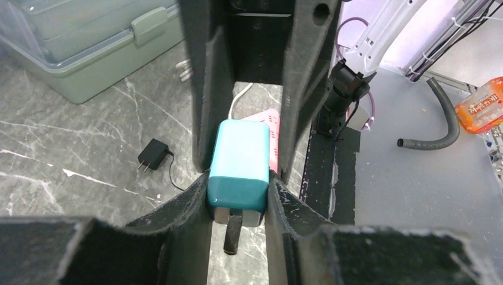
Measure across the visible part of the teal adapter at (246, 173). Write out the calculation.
Real size ≈ 2.6 cm
Edges: (210, 170), (269, 175)
Apparent size = √((269 - 210)² + (175 - 170)²) = 59 px
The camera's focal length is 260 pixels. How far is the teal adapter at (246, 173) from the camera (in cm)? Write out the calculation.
Depth = focal length · real size / apparent size = 260 · 2.6 / 59 = 11.5 cm
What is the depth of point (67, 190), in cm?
43.7
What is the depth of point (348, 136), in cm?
62.4
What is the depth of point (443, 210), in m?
0.563
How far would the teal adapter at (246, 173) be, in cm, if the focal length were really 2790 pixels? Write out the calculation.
Depth = focal length · real size / apparent size = 2790 · 2.6 / 59 = 122.9 cm
